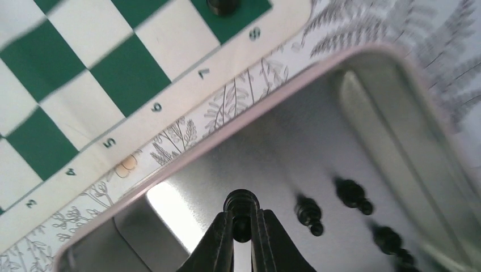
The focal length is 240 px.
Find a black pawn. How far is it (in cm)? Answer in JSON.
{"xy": [351, 192], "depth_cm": 14.7}
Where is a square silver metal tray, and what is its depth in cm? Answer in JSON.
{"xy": [346, 124], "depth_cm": 15.0}
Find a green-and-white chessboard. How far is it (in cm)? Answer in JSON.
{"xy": [112, 63], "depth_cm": 14.6}
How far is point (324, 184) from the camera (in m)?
0.156
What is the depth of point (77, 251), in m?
0.123
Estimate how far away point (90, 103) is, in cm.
15.1
